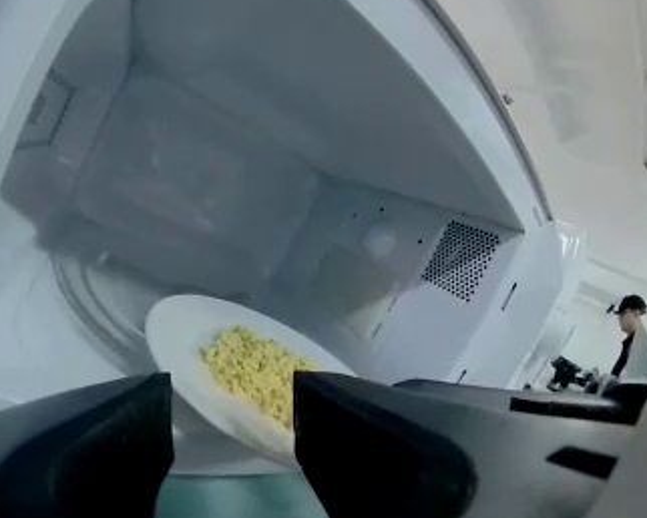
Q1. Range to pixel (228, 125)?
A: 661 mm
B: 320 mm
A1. B

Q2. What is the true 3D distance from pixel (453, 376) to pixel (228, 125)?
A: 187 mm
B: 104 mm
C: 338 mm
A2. C

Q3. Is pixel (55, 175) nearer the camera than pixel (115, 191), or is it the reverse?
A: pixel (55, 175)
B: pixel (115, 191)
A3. A

